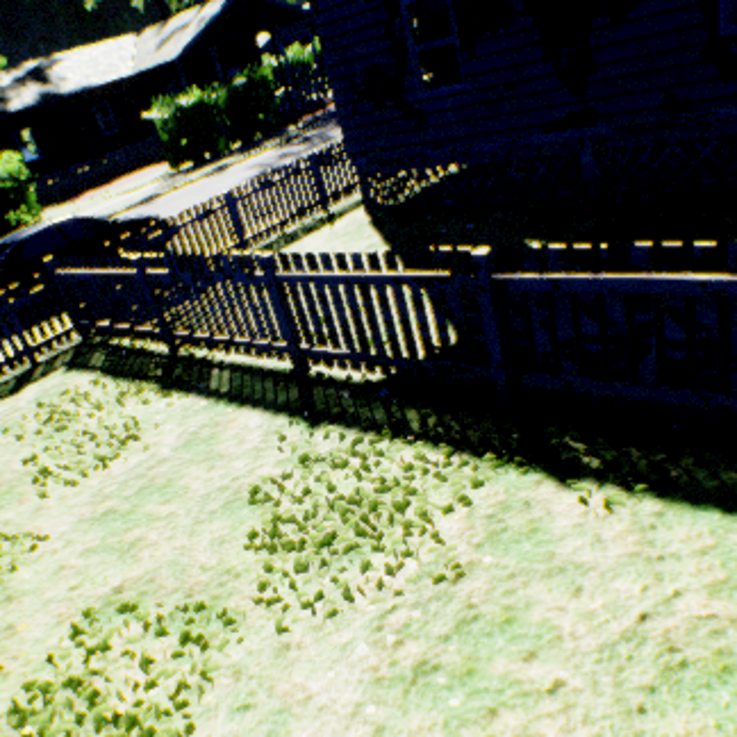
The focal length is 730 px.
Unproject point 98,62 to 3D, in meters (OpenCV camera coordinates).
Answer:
(-15.90, -17.61, 43.47)

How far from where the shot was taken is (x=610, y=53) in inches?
445

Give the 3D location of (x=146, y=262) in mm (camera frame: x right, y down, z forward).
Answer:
(-3167, -1450, 10278)

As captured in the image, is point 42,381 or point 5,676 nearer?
point 5,676

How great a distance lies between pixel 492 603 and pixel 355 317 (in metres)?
3.98

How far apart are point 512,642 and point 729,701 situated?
1166mm

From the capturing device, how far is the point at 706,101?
1079 cm

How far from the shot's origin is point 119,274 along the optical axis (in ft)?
35.6

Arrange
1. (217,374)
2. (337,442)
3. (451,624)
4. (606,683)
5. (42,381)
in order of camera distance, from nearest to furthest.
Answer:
(606,683), (451,624), (337,442), (217,374), (42,381)

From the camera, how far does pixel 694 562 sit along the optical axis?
15.2 ft

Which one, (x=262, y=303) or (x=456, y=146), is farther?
(x=456, y=146)

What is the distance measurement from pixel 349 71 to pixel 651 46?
5659 mm

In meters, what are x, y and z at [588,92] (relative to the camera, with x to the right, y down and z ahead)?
(3.25, -4.09, 11.75)

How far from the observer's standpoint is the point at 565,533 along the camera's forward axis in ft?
16.9

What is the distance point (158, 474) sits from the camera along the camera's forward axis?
749 centimetres

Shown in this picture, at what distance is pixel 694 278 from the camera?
538cm

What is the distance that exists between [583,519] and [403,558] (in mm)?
1316

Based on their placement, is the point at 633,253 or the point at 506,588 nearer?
the point at 506,588

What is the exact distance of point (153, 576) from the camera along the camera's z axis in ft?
19.2

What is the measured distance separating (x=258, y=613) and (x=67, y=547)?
2536 mm

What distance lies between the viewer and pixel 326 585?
17.2 ft

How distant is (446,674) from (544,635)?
0.64 meters

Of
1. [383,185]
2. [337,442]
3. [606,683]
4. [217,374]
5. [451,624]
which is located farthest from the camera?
[383,185]
